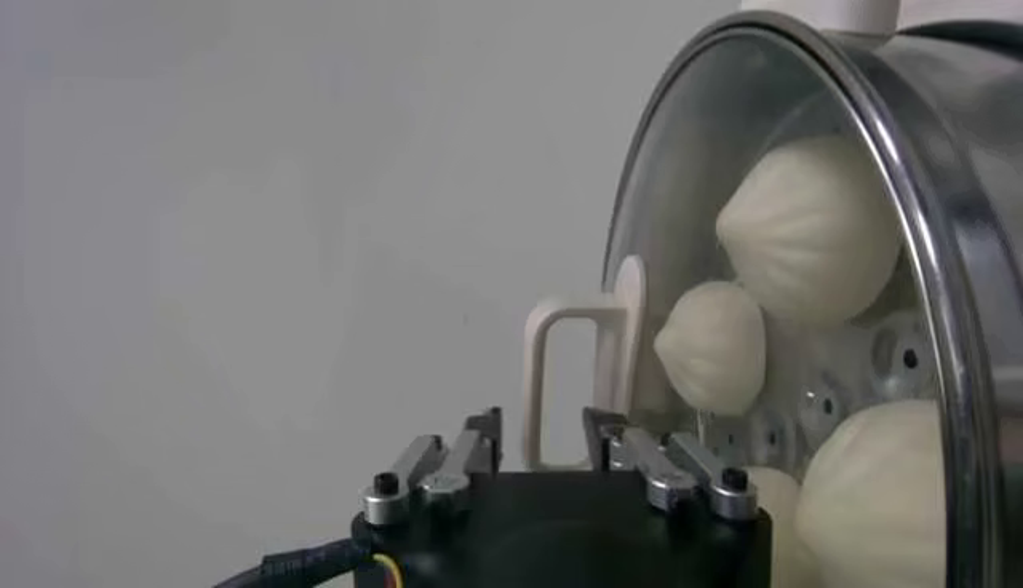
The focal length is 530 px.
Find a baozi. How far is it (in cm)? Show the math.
Pixel: (808, 224)
Edges: (772, 150), (849, 320)
Apparent size = √((849 - 772)² + (320 - 150)²) = 187 px
Physical size ≈ 7.6 cm
Distance from the camera = focal length × physical size / apparent size = 530 × 7.6 / 187 = 21.5 cm
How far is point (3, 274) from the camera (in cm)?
54.3
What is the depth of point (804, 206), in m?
0.200
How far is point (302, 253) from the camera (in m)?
0.551
